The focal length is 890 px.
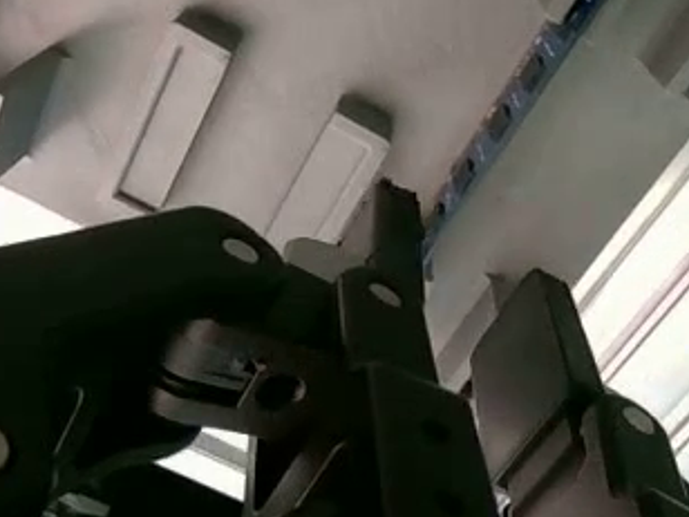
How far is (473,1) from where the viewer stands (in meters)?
0.235

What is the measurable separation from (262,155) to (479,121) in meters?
0.062

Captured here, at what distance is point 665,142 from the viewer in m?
0.247

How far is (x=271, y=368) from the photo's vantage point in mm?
109

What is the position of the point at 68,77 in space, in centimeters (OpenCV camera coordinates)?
(-7.6, -5.0, 25.5)

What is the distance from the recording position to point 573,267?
26.8 cm

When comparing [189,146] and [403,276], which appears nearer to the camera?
[403,276]

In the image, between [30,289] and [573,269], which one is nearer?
[30,289]

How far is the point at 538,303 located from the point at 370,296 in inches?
1.78

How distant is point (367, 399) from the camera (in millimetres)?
93

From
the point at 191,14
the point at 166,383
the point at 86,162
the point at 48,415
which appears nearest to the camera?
the point at 48,415

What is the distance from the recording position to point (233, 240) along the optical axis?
0.117 metres

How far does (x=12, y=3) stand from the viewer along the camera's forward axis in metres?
0.248

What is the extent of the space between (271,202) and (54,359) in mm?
180

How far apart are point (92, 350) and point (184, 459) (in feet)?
0.789

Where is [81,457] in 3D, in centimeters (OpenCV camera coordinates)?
(-2.8, 2.2, 9.6)

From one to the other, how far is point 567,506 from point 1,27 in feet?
0.675

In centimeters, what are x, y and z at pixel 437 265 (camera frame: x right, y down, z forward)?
(2.8, 0.2, 27.0)

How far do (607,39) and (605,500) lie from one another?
0.527 ft

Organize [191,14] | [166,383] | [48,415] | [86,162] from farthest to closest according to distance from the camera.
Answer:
[86,162]
[191,14]
[166,383]
[48,415]

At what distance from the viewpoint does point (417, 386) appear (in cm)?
9.9

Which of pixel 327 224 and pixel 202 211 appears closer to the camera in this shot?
pixel 202 211

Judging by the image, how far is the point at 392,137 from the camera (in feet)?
0.831
